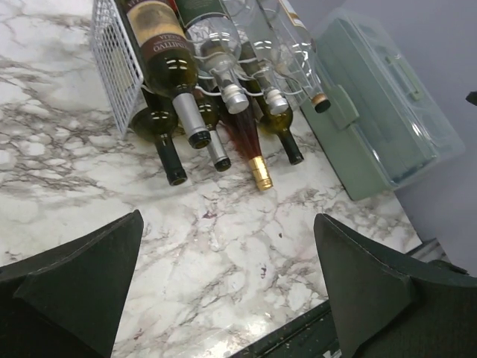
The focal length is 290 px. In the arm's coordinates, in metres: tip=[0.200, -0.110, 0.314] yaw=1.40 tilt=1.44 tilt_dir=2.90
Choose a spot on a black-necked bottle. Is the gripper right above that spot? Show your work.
Black-necked bottle: at (168, 65)
Spot straight below the gripper: (122, 304)
Error right in the image ≈ -0.027 m, ignoring height (the point only appears right of the landing spot because of the viewpoint)
Error up in the image ≈ 0.256 m
Image right, in the arm's axes = (cos(yaw), sin(yaw)) = (cos(1.40), sin(1.40)) = (0.170, 0.985)
Image up, in the arm's axes = (-sin(yaw), cos(yaw)) = (-0.985, 0.170)
Move = error right × image right + error up × image up = -0.027 × (0.170, 0.985) + 0.256 × (-0.985, 0.170) = (-0.257, 0.017) m
New position = tip + move = (0.200, -0.110) + (-0.257, 0.017) = (-0.057, -0.093) m
Length of the move = √((-0.257)² + 0.017²) = 0.258 m
Lined up (within 0.02 m)? 0.258 ≥ 0.02, so no
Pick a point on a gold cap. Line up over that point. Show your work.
Gold cap: at (257, 164)
Spot straight below the gripper: (122, 304)
Error right in the image ≈ 0.188 m
Error up in the image ≈ 0.258 m
Image right, in the arm's axes = (cos(yaw), sin(yaw)) = (cos(1.40), sin(1.40)) = (0.170, 0.985)
Image up, in the arm's axes = (-sin(yaw), cos(yaw)) = (-0.985, 0.170)
Move = error right × image right + error up × image up = 0.188 × (0.170, 0.985) + 0.258 × (-0.985, 0.170) = (-0.222, 0.229) m
New position = tip + move = (0.200, -0.110) + (-0.222, 0.229) = (-0.022, 0.119) m
Length of the move = √((-0.222)² + 0.229²) = 0.319 m
Already lined up (within 0.02 m)? 0.319 ≥ 0.02, so no
